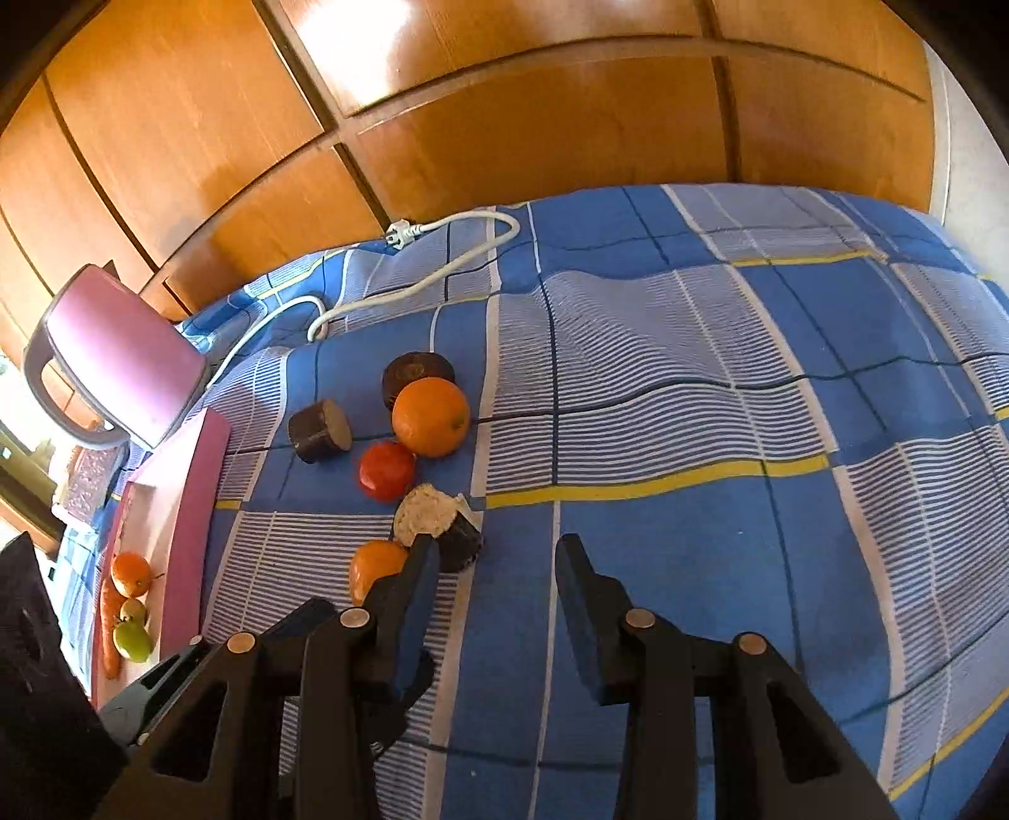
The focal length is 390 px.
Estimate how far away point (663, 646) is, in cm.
6.6
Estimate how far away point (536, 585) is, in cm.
14.1
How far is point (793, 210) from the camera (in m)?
0.22
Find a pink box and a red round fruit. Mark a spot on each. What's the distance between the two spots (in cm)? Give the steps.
Pink box: at (188, 504), depth ≈ 20.2 cm
Red round fruit: at (386, 470), depth ≈ 17.7 cm
Difference in the image plane ≈ 16.1 cm
Depth difference = 20.2 - 17.7 = 2.5 cm
Total distance = √(difference in the image plane² + depth difference²) = √(16.1² + 2.5²) = 16.3 cm
